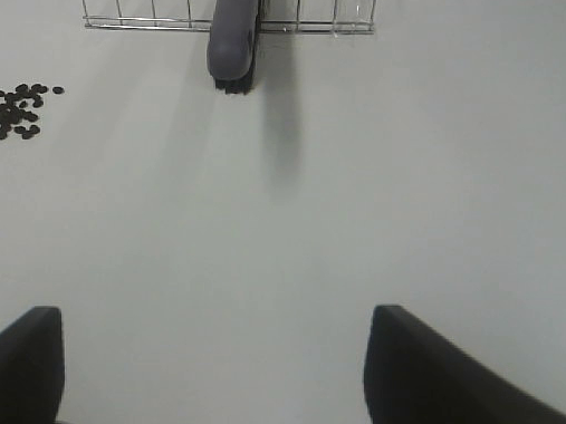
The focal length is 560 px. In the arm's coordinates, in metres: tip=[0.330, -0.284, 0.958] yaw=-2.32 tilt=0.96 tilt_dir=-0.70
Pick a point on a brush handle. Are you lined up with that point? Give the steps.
Brush handle: pixel (231, 40)
Going straight down, the gripper lands: below the image
Error right in the image ≈ 0.007 m
Error up in the image ≈ 0.233 m
Image right, in the arm's axes = (cos(yaw), sin(yaw)) = (cos(-2.32), sin(-2.32)) = (-0.681, -0.732)
Image up, in the arm's axes = (-sin(yaw), cos(yaw)) = (0.732, -0.681)
Move = error right × image right + error up × image up = 0.007 × (-0.681, -0.732) + 0.233 × (0.732, -0.681) = (0.166, -0.164) m
Target = tip + move = (0.330, -0.284) + (0.166, -0.164) = (0.496, -0.448) m
Length of the move = √(0.166² + (-0.164)²) = 0.233 m
Lined up (within 0.02 m)? 0.233 ≥ 0.02, so no
